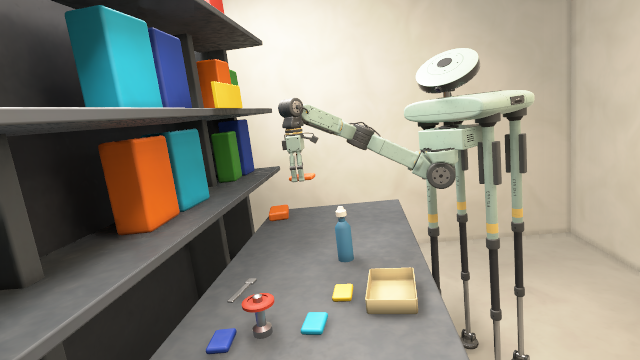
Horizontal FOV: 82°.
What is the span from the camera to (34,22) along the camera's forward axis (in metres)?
1.171

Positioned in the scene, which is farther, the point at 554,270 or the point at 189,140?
the point at 554,270

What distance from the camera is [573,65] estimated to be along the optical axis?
3046mm

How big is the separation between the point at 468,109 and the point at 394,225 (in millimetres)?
639

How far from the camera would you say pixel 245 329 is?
1.017m

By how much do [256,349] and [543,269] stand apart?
2563mm

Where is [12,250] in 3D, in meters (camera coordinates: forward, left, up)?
(0.824, 0.689, -0.158)

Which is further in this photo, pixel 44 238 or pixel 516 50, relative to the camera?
pixel 516 50

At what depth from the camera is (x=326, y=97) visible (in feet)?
10.936

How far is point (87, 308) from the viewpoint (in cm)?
70.8

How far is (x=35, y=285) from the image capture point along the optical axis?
0.848 m

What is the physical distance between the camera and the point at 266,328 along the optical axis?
0.972 m

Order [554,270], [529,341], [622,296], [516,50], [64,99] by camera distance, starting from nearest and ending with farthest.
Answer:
1. [64,99]
2. [529,341]
3. [622,296]
4. [554,270]
5. [516,50]

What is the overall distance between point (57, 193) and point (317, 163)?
7.935ft

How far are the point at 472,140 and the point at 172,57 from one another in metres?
1.206

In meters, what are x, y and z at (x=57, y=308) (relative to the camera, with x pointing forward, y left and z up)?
(0.715, 0.511, -0.250)

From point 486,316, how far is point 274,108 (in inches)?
93.50

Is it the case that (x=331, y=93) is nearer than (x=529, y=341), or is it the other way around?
(x=529, y=341)

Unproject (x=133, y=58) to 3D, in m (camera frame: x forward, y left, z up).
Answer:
(1.165, 0.591, 0.385)

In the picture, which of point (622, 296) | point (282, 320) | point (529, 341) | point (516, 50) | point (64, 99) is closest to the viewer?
point (282, 320)

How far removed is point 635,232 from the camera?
8.280ft

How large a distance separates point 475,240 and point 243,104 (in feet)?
8.204

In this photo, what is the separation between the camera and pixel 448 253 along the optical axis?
3199mm
